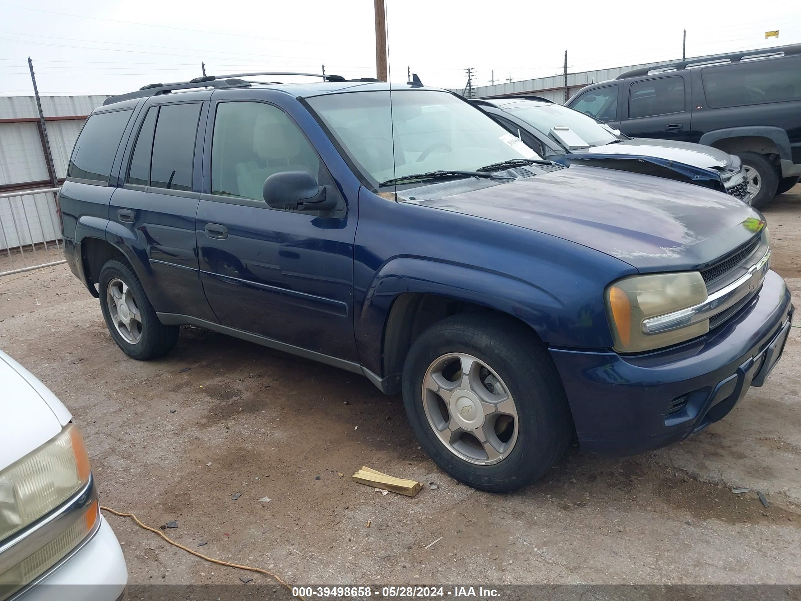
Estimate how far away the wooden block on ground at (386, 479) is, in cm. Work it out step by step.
Edges: (354, 473), (419, 491)
Physical size: about 32.2 cm
Size in pixels = sqrt((419 - 354)^2 + (491 - 473)^2) = 67 px
Focal length: about 640 px
Distance = focal length * physical size / size in pixels = 640 * 32.2 / 67 = 307.6 cm
